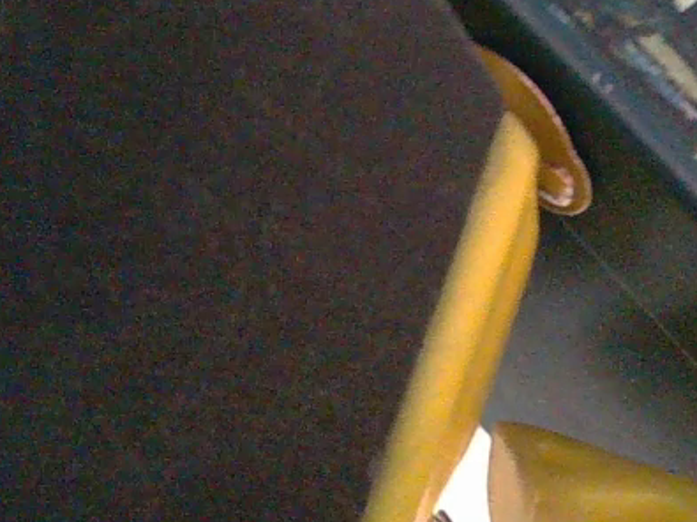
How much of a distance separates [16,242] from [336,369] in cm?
1.9

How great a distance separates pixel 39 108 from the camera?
0.095 ft

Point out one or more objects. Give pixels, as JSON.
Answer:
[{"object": "key", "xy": [562, 170]}]

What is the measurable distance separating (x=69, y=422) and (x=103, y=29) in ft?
0.059

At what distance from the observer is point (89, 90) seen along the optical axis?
3.0 cm

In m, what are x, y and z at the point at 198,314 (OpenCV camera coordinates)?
(-0.007, 0.003, 0.035)

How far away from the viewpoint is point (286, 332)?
3.8 cm

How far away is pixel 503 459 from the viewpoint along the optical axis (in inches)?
3.39

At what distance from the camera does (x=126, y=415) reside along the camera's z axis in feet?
0.113

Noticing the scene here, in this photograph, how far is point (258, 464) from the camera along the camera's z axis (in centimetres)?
3.9

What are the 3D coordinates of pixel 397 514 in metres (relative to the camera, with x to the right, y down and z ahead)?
(0.003, 0.016, 0.046)

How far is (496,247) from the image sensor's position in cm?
4.8

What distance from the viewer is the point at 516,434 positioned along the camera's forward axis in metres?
0.086
